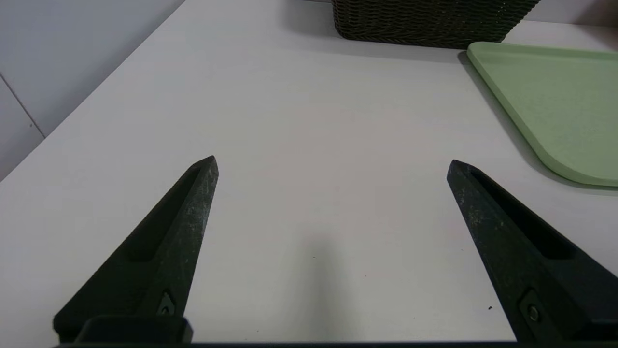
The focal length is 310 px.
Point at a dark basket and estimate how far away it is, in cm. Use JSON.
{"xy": [429, 21], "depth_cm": 40.8}
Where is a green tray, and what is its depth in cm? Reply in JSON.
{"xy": [555, 96], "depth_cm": 35.4}
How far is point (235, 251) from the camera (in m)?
0.195
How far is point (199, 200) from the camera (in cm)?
10.1
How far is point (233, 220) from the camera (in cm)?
21.1
